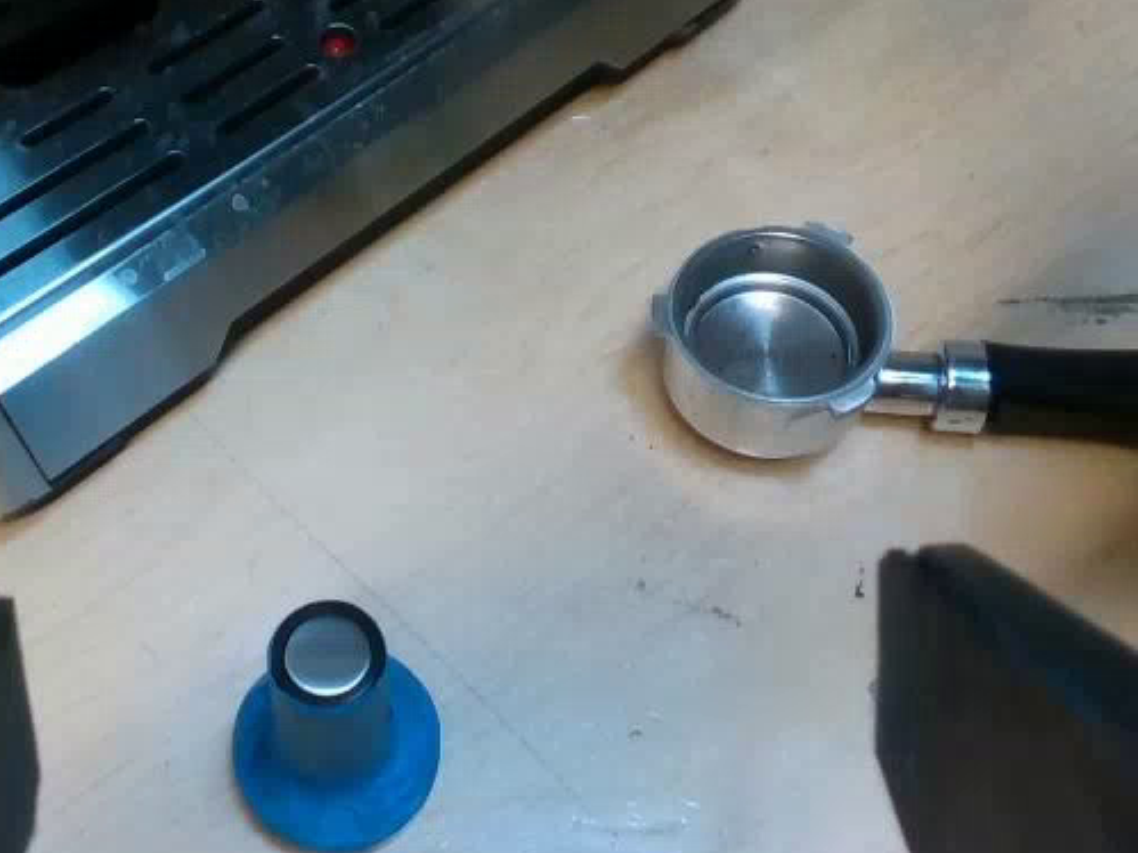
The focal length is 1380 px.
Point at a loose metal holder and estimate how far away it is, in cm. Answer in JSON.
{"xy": [778, 336], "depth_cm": 39.0}
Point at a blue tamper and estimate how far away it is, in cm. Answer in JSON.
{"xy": [338, 733], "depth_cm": 29.1}
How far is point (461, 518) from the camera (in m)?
0.377
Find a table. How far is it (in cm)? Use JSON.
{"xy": [591, 619], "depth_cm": 36.2}
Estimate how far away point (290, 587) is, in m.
0.365
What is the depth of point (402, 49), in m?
0.397
